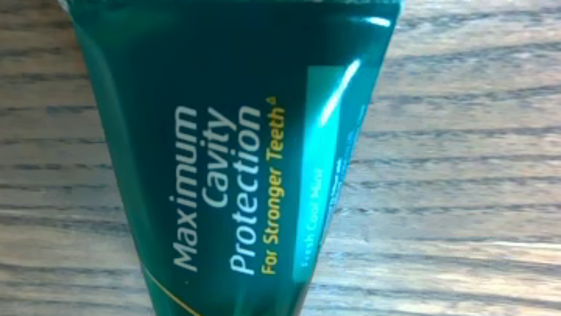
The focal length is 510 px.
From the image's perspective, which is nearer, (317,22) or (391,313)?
(317,22)

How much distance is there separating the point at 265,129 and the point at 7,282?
0.258 feet

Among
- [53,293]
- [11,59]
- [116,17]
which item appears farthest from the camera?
[53,293]

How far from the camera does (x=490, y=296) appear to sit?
0.359 ft

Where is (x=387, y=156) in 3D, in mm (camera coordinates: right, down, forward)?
(18, 0, 90)

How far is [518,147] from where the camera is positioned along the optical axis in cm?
9.0

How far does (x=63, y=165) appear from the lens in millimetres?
87

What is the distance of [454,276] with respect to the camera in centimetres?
10.6

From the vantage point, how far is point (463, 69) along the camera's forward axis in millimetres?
82

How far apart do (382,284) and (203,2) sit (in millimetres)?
75

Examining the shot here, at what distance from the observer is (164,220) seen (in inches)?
2.33

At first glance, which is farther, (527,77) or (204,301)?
(527,77)

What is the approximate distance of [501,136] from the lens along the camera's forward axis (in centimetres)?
8.9

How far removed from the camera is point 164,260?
6.1 centimetres

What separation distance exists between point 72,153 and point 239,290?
4.3 centimetres

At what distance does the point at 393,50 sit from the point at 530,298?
65 mm

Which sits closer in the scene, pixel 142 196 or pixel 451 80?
pixel 142 196

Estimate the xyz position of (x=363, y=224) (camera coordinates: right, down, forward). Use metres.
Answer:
(0.015, 0.013, 0.097)

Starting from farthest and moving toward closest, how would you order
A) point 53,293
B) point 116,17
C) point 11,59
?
point 53,293 → point 11,59 → point 116,17

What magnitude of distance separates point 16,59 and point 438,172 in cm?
7.3

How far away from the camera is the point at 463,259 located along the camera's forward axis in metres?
0.104

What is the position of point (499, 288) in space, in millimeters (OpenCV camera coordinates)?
(45, 27, 108)

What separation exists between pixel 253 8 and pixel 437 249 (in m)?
0.069
